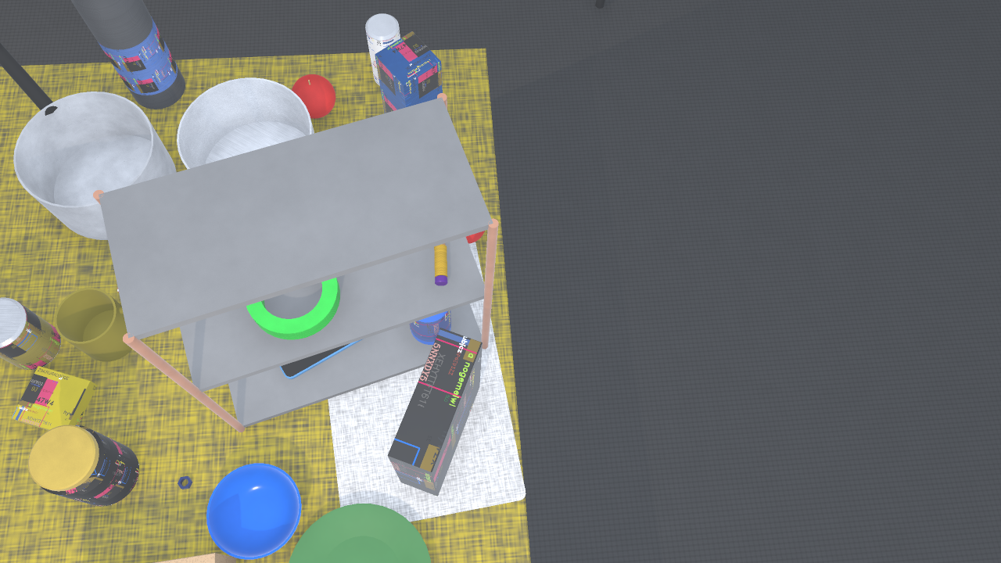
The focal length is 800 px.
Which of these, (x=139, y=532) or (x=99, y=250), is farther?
(x=99, y=250)

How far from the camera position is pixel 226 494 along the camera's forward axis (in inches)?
42.99

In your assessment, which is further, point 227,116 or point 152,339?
point 227,116

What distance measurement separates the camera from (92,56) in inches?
92.34

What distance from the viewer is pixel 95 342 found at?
3.626ft

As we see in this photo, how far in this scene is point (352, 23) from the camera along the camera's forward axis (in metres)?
2.43

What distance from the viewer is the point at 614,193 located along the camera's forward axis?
224.2 cm

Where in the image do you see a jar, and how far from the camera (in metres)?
(83, 465), 0.982 metres

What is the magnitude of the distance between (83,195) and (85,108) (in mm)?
138

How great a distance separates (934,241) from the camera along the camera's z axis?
222.5 centimetres

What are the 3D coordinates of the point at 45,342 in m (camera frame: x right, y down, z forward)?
(-0.650, 0.087, 1.140)

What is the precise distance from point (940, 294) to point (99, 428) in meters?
2.05

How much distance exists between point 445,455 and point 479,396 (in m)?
0.17

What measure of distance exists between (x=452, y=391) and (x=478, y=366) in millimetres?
99

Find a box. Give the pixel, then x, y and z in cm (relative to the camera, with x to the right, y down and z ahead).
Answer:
[408,73], at (-13.5, -30.4, 116.9)

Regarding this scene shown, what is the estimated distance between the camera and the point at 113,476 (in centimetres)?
103.8

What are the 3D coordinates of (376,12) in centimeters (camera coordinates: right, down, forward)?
(-38.0, -82.7, 244.9)

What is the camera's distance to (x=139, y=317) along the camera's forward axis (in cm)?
77.2

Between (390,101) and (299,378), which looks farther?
(390,101)
